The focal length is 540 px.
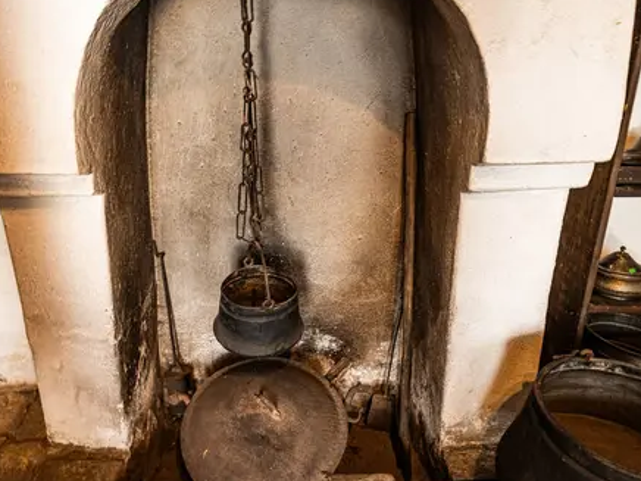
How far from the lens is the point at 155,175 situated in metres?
2.21

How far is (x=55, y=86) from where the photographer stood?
1343 mm

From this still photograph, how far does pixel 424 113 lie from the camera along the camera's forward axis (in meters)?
2.04

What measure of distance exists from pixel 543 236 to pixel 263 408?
1.16 meters

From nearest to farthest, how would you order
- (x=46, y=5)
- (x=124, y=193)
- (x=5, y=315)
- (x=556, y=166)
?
(x=46, y=5) → (x=556, y=166) → (x=124, y=193) → (x=5, y=315)

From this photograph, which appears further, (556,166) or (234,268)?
(234,268)

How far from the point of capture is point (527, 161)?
4.93ft

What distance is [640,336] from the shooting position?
2.34 metres

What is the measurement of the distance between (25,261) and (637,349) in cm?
231

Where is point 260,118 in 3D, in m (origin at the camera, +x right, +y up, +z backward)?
(-0.24, 0.49, -2.14)

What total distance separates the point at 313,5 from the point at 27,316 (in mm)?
1494

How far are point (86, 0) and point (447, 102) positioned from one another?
3.59 ft

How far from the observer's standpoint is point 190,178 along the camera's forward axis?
2222 millimetres

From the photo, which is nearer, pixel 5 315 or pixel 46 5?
pixel 46 5

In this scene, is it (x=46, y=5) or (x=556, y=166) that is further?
(x=556, y=166)

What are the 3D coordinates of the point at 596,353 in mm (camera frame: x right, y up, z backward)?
(1022, -419, -2094)

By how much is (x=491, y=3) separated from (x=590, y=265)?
0.99 m

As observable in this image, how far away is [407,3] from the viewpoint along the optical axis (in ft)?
6.57

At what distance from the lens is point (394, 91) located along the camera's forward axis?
83.8 inches

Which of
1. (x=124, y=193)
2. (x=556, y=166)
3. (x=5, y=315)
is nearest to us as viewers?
(x=556, y=166)

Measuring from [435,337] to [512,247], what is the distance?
0.46 metres

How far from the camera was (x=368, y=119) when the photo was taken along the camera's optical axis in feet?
7.06

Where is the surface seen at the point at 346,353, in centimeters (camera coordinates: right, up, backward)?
(12, -52, -254)
